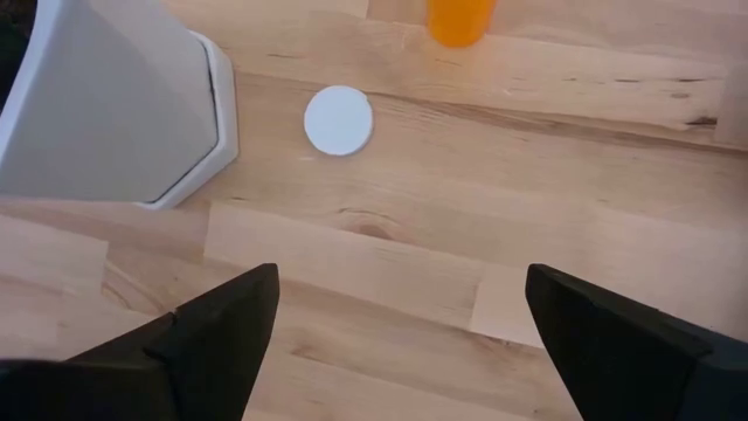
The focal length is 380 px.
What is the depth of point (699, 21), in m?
0.216
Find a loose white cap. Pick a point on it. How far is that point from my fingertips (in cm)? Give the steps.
Where the fingertips would meet: pixel (408, 277), depth ≈ 10.9 cm
Loose white cap: pixel (338, 119), depth ≈ 24.9 cm
Forward = object depth - fingertip depth = 24.9 - 10.9 = 14.0 cm
Right of the fingertips ≈ -3.2 cm
Down from the fingertips ≈ -7.9 cm
Straight-line distance = √(forward² + right² + down²) = √(14.0² + (-3.2)² + (-7.9)²) = 16.4 cm
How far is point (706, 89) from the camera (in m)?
0.216
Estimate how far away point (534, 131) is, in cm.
23.2
